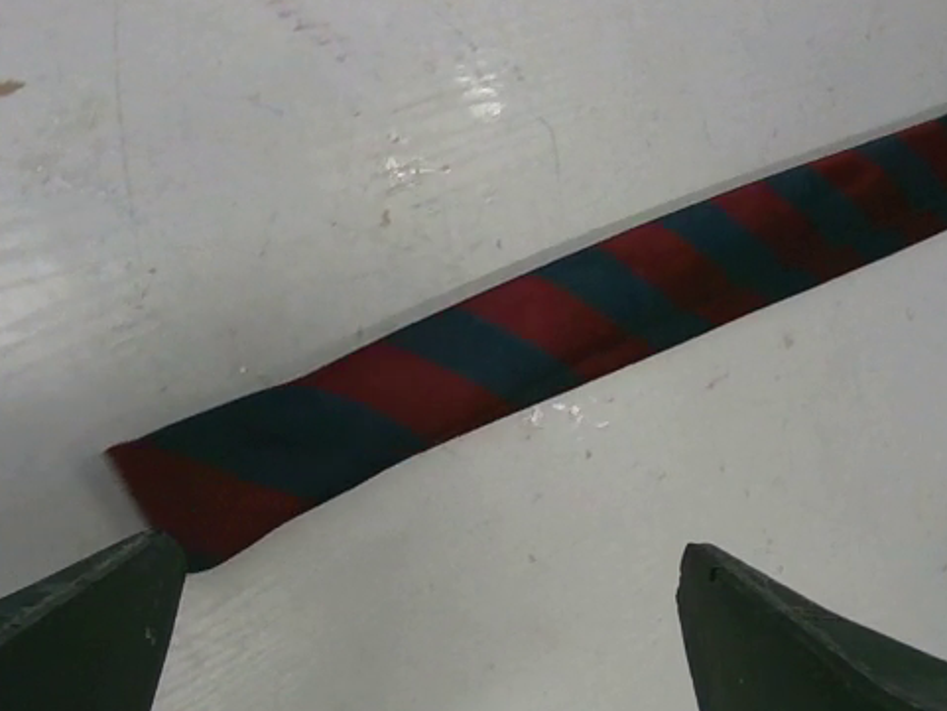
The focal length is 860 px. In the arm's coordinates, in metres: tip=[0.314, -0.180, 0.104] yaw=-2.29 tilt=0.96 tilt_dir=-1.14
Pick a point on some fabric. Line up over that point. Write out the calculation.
Fabric: pixel (247, 463)
Going straight down, the gripper lands at: (265, 511)
Gap right in the picture ≈ -0.006 m
Gap up in the picture ≈ 0.012 m
Picture right, in the arm's axes = (cos(yaw), sin(yaw)) = (cos(-2.29), sin(-2.29)) = (-0.659, -0.752)
Picture up, in the arm's axes = (-sin(yaw), cos(yaw)) = (0.752, -0.659)
Move = gap right × picture right + gap up × picture up = -0.006 × (-0.659, -0.752) + 0.012 × (0.752, -0.659) = (0.013, -0.003) m
Goal = tip + move = (0.314, -0.180) + (0.013, -0.003) = (0.327, -0.183) m
Distance to move = √(0.013² + (-0.003)²) = 0.013 m
Lined up already (within 0.02 m)? 0.013 < 0.02, so yes
